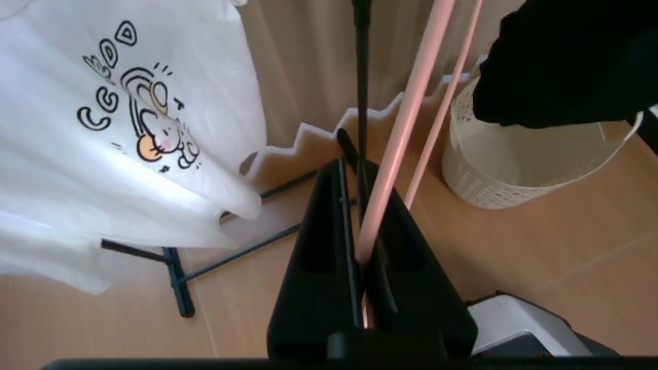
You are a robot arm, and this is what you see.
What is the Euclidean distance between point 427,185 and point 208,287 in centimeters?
Best guess: 85.7 cm.
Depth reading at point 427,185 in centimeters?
I'd say 120.8 cm.
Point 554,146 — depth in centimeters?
About 108.1 cm from the camera.
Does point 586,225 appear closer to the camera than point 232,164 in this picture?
No.
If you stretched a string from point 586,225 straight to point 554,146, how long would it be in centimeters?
My estimate is 29.6 cm.
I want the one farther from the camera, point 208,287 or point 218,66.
Point 208,287, it's more distant.
